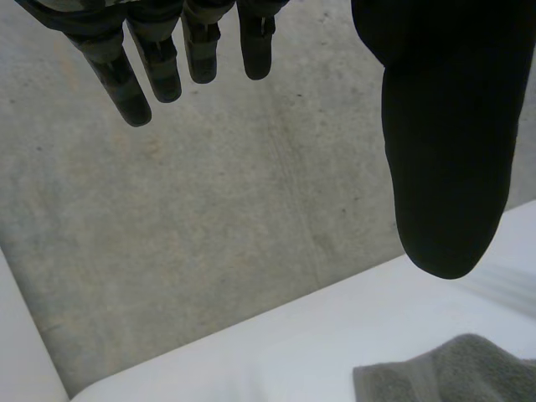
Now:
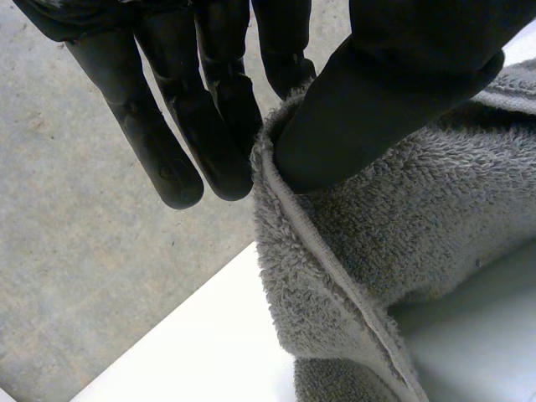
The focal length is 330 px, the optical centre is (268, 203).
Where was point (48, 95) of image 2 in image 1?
[170, 129]
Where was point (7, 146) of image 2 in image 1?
[124, 160]
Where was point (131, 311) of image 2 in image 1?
[168, 326]
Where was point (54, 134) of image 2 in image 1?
[162, 161]
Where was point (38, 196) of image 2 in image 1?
[132, 207]
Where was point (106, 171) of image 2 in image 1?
[192, 204]
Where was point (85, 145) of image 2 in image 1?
[183, 178]
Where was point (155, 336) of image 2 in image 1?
[182, 358]
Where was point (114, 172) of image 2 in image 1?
[197, 207]
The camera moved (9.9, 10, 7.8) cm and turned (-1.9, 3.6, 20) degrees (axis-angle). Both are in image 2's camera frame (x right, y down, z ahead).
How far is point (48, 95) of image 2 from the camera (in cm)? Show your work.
Same point in image 1: (170, 129)
Lens distortion: small
Corrected for the turn = (170, 129) rotated by (1.9, -3.6, -20) degrees = (125, 159)
Disparity in x = 125 − 48 = 77 px
Pixels from centre = 125 − 268 = -143 px
Depth = (focal length × move right − pixels from centre × move ahead) / disparity = (330 × 9.9 − (-143) × 7.8) / 77 = (3267 − (-1115.4)) / 77 = 4382.4 / 77 = 56.9 cm
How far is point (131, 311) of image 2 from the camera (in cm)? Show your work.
Same point in image 1: (168, 326)
Lens distortion: small
Corrected for the turn = (168, 326) rotated by (1.9, -3.6, -20) degrees = (194, 346)
Disparity in x = 194 − 131 = 63 px
Pixels from centre = 194 − 268 = -74 px
Depth = (focal length × move right − pixels from centre × move ahead) / disparity = (330 × 9.9 − (-74) × 7.8) / 63 = (3267 − (-577.2)) / 63 = 3844.2 / 63 = 61.0 cm
